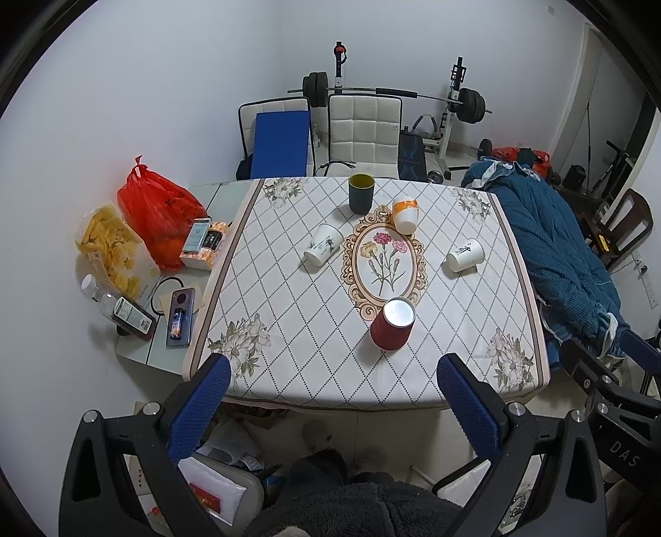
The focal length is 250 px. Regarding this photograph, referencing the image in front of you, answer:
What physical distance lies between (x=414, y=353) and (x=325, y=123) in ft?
7.37

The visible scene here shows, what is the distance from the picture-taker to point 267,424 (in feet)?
3.36

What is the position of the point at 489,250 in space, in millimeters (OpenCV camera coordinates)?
(471, -88, 650)

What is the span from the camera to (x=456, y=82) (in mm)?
1455

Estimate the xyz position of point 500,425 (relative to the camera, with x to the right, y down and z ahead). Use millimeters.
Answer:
(58, 50, 62)

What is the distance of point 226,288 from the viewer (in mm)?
614

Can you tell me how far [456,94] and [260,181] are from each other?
1.95 metres

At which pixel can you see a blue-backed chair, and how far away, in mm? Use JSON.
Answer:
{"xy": [281, 145], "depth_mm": 1187}

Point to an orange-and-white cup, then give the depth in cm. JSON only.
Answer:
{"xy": [405, 215], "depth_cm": 64.0}

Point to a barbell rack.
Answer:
(393, 93)

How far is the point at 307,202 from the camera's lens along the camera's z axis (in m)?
0.77

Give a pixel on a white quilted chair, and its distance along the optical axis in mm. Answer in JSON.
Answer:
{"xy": [364, 128], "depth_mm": 1236}

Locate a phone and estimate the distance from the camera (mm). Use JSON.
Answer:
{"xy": [180, 311], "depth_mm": 563}

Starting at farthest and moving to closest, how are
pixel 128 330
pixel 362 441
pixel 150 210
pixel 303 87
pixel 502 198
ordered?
pixel 303 87, pixel 502 198, pixel 362 441, pixel 150 210, pixel 128 330

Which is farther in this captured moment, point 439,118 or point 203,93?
point 439,118

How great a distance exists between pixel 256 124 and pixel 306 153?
0.34 meters

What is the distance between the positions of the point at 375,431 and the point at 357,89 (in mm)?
2373

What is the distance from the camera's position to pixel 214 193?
0.83 metres

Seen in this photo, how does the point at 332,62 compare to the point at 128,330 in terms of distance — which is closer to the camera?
the point at 128,330

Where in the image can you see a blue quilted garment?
(554,244)

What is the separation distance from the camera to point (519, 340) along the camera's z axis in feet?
1.65

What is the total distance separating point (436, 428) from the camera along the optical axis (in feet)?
3.30

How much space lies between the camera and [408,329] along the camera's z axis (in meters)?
0.45
